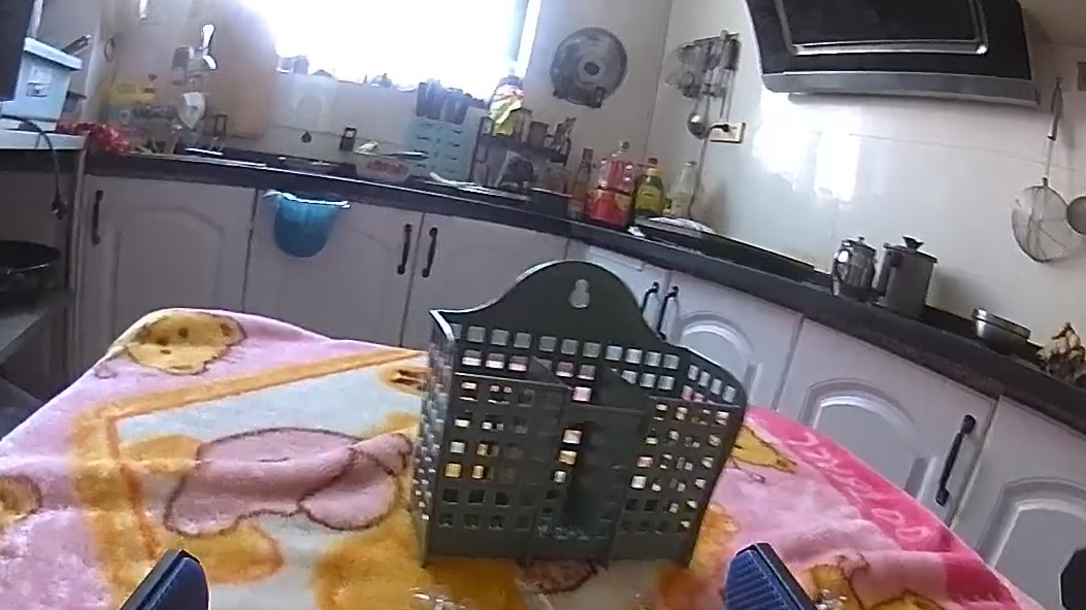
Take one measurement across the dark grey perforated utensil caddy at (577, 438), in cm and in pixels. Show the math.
Physical size ~ 17.6 cm
Edges: (577, 558), (579, 262)
Apparent size = sqrt((579 - 577)**2 + (558 - 262)**2) = 296 px
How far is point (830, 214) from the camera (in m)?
1.453
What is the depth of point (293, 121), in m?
1.856
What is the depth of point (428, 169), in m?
2.006
